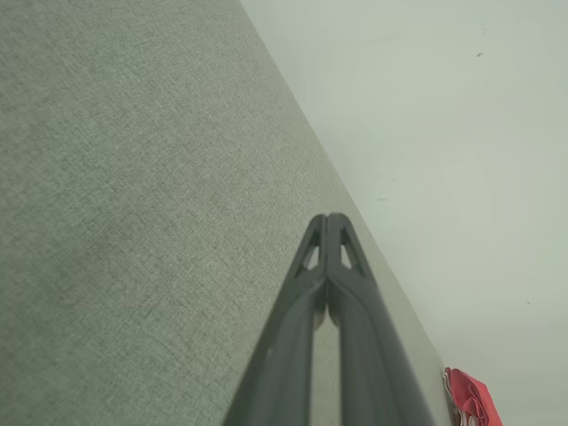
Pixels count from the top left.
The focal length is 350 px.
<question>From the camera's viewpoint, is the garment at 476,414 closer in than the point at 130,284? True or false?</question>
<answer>False</answer>
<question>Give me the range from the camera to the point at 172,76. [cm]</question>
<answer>25.0 cm</answer>
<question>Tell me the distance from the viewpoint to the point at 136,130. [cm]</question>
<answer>20.4 cm</answer>
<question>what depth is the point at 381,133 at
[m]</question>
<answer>0.605 m</answer>
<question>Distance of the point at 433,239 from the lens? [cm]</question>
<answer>69.2 cm</answer>
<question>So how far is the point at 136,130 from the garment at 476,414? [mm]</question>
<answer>630 mm</answer>
